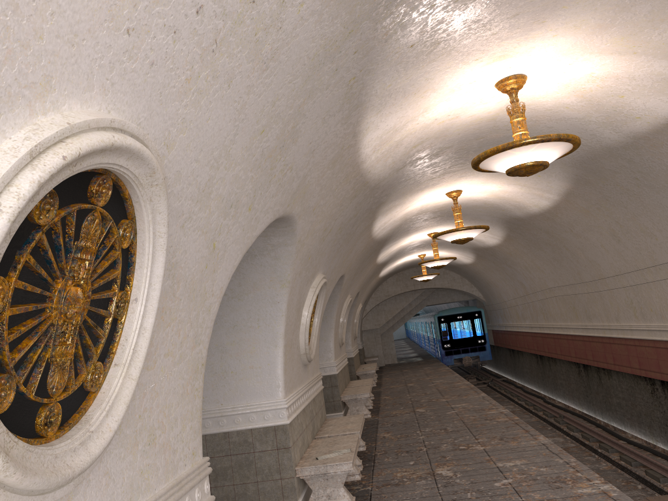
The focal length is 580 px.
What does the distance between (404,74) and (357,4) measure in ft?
4.78

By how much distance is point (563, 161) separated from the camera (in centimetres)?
811

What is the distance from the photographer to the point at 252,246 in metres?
5.47

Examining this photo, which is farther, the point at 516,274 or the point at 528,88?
the point at 516,274

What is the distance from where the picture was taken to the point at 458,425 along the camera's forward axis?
32.0 feet

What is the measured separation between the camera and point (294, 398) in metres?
6.56

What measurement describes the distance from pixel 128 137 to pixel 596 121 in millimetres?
6064

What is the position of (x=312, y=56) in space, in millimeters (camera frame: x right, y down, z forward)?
(-116, -1064, 3172)

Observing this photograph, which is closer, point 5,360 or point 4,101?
point 4,101

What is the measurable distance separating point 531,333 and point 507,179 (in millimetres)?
9884

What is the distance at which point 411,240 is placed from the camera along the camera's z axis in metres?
15.5

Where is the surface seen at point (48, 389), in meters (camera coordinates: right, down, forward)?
(-0.90, 0.44, 1.82)

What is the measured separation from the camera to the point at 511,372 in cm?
2263

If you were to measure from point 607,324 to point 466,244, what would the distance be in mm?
5878

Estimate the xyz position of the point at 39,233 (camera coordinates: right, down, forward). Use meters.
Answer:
(-0.85, -0.05, 1.66)

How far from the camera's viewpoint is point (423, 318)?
33010 millimetres

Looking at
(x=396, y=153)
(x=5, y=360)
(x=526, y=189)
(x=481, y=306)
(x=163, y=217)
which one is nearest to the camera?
(x=5, y=360)

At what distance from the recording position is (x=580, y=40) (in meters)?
4.90

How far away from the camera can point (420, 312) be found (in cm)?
6307

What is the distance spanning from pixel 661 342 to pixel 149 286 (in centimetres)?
951

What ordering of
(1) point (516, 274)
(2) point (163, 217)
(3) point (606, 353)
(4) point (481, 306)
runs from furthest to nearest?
(4) point (481, 306) > (1) point (516, 274) > (3) point (606, 353) > (2) point (163, 217)

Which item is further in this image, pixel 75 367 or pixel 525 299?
pixel 525 299

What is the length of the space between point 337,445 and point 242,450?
134 centimetres
